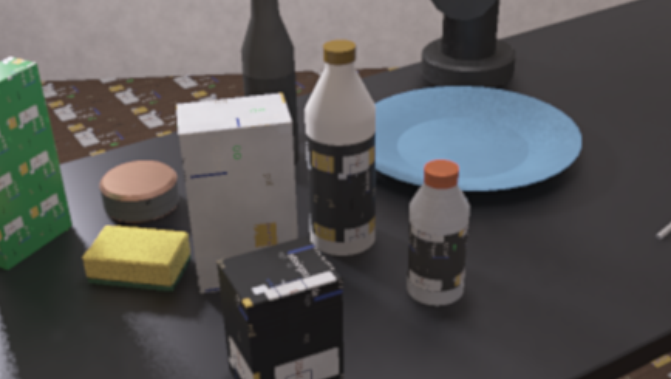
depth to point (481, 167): 102.3 centimetres
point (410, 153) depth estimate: 105.6 centimetres
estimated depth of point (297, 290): 64.4 centimetres
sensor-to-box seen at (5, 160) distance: 83.8 centimetres
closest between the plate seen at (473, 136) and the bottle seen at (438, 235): the bottle
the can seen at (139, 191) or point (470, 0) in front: the can seen at (139, 191)
